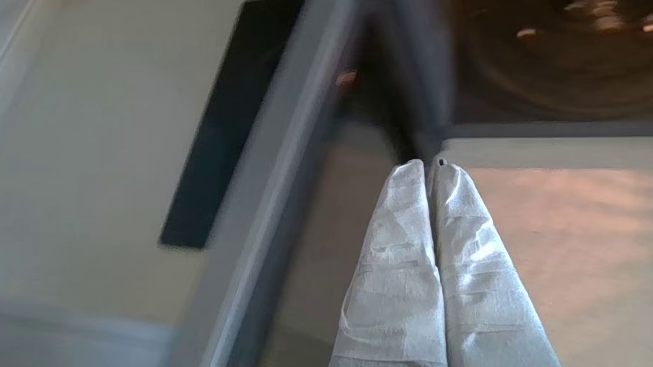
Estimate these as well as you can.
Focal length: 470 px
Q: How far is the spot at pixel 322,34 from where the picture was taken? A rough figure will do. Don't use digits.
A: Twenty-nine centimetres.
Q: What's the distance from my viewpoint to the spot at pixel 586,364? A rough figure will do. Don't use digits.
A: Thirty-nine centimetres.
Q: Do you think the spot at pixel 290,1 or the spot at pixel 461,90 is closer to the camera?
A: The spot at pixel 461,90.
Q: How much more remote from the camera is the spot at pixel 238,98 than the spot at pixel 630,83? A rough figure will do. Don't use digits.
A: Twenty-seven centimetres.
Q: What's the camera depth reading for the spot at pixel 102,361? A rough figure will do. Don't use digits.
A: Sixty-three centimetres.
